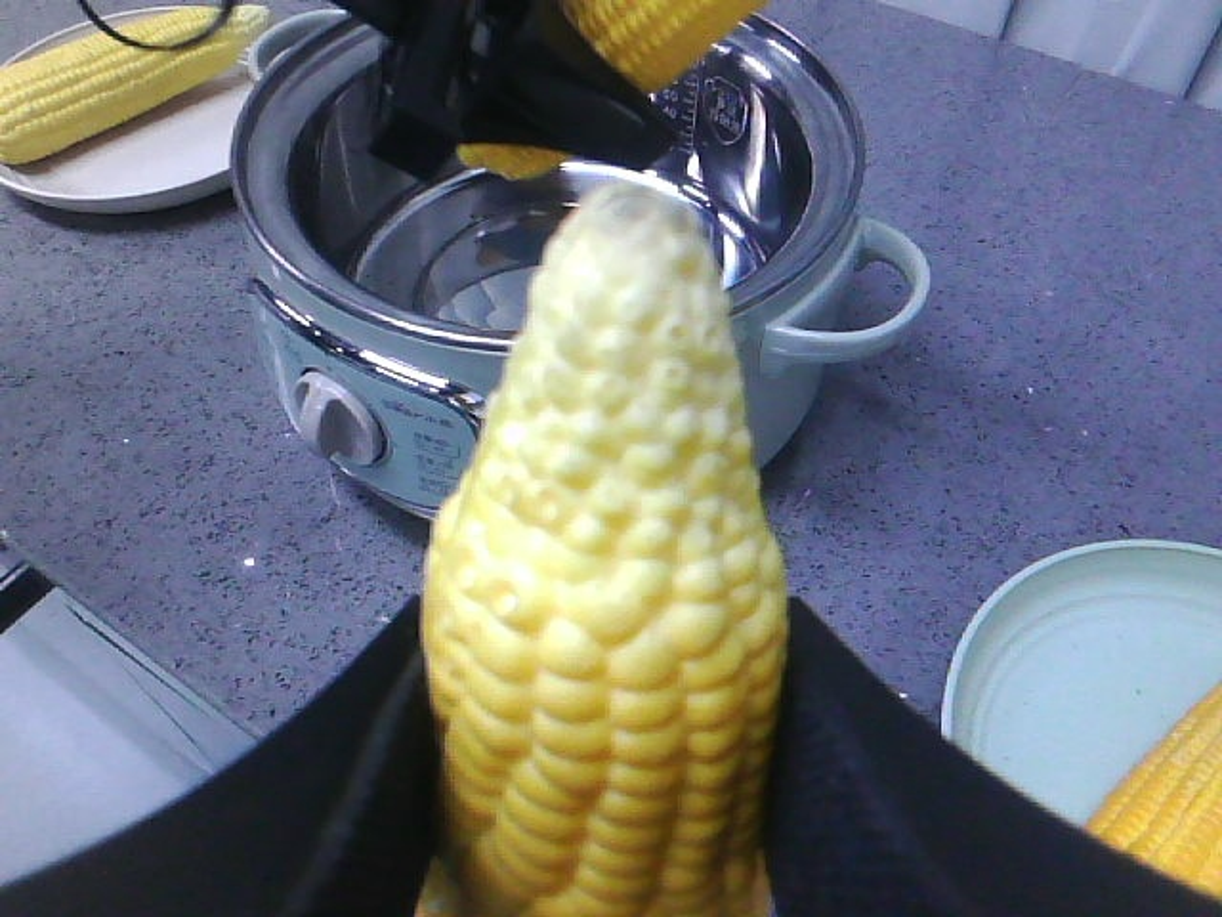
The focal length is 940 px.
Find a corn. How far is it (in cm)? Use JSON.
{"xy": [604, 574], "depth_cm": 8.7}
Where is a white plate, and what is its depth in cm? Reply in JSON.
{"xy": [159, 161], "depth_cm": 54.3}
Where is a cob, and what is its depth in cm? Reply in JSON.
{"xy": [1159, 816], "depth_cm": 28.6}
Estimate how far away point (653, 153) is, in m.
0.293
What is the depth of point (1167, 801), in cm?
28.9
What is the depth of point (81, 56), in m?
0.537
